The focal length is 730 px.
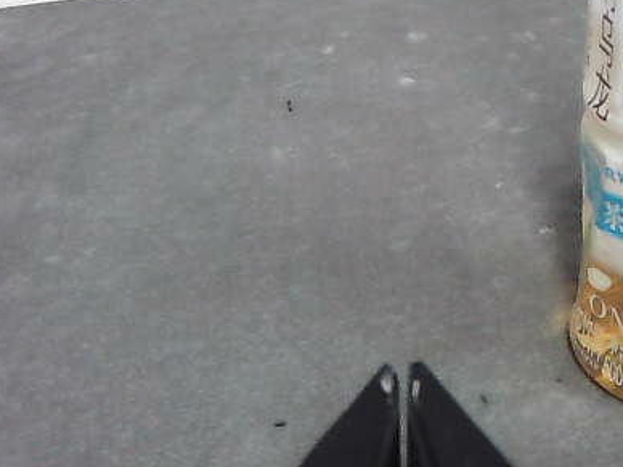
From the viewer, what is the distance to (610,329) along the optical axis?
23.7cm

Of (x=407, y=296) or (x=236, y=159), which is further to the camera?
(x=236, y=159)

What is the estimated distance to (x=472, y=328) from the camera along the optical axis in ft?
0.956

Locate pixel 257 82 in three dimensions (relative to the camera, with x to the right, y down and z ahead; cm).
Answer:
(-3.6, -10.2, 49.5)

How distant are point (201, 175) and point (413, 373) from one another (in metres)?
0.310

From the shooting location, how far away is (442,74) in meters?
0.469

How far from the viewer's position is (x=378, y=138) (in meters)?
0.416

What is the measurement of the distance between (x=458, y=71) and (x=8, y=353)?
30.5 cm

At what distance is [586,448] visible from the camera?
0.788 feet

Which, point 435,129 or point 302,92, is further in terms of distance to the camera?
point 302,92

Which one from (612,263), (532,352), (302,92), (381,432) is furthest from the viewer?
(302,92)

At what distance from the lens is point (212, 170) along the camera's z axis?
16.31 inches

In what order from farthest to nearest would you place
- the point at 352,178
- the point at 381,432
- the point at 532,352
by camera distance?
the point at 352,178 > the point at 532,352 > the point at 381,432

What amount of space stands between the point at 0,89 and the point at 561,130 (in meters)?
0.389

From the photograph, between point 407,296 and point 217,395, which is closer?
point 217,395

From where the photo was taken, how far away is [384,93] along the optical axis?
45.8 centimetres

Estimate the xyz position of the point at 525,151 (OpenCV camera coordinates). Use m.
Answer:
(0.116, -0.044, 0.383)

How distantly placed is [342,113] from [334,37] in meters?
0.118

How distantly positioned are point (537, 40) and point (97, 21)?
1.204ft

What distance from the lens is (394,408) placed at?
105mm

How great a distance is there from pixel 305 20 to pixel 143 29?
13.2cm

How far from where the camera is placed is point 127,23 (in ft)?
2.052

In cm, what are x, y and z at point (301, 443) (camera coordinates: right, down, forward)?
(-0.3, 7.4, 26.2)
